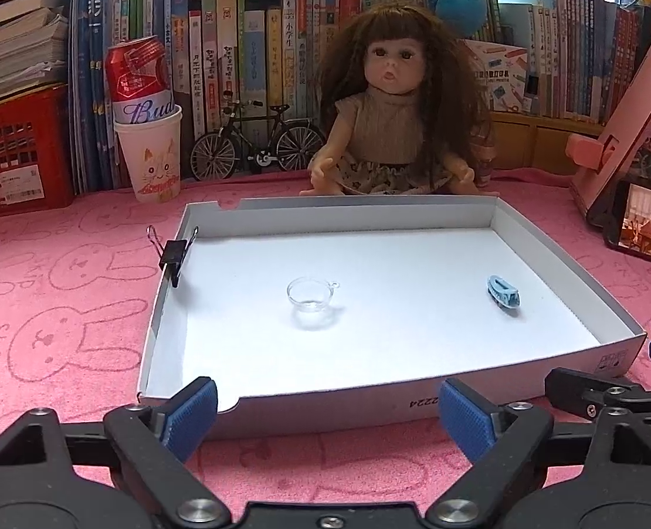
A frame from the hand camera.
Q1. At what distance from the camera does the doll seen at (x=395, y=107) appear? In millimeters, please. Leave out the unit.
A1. 451

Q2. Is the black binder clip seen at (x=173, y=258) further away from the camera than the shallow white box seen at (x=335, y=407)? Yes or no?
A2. Yes.

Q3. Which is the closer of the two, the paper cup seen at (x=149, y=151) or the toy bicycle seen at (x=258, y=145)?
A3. paper cup

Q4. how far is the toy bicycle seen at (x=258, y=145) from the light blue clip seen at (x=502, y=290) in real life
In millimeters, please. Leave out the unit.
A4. 351

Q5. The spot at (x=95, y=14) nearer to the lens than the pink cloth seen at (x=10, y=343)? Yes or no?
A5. No.

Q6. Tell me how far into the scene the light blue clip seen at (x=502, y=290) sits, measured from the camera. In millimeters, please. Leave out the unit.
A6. 310

